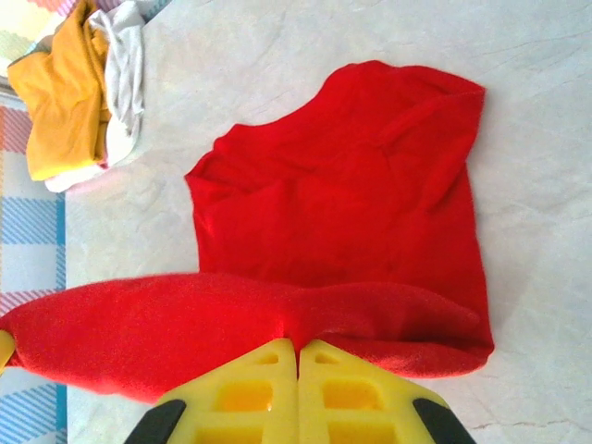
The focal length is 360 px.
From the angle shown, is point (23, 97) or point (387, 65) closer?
point (387, 65)

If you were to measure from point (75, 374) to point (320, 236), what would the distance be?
0.187 metres

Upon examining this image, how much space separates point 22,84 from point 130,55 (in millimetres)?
260

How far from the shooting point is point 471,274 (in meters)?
0.225

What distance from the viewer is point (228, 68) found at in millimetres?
390

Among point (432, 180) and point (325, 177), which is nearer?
point (432, 180)

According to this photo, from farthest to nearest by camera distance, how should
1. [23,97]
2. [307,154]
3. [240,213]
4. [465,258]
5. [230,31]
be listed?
[23,97]
[230,31]
[240,213]
[307,154]
[465,258]

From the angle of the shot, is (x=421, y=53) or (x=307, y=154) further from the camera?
(x=307, y=154)

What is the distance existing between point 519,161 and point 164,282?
21.5 centimetres

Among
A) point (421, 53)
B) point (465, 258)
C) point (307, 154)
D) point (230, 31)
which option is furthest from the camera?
point (230, 31)

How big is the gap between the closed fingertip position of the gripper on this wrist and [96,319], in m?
0.159

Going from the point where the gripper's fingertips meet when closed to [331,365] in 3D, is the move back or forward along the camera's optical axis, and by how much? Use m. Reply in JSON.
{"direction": "back", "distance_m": 0.017}

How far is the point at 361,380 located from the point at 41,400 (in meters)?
0.808

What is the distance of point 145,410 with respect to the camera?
0.460m

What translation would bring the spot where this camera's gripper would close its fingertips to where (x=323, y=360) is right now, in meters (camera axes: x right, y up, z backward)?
(0.006, 0.005, 0.012)

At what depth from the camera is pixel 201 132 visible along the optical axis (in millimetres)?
413

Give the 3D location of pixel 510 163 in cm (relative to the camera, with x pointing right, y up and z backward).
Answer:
(13.3, 3.7, -22.0)

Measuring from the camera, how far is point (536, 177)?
0.211m

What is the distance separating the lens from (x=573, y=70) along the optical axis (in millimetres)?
202

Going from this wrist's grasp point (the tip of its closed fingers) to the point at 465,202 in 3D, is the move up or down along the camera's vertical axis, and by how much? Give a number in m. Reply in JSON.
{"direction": "up", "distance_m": 0.049}

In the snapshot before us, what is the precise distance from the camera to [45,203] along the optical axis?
2.324ft

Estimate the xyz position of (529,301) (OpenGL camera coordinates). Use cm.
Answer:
(13.9, -4.5, -21.0)

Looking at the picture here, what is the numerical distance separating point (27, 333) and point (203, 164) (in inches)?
8.64

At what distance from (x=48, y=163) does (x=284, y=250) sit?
0.453m

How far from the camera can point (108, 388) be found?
18.7 cm

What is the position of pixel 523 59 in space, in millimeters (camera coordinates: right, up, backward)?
(140, 99, -218)

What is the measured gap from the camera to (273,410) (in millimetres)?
61
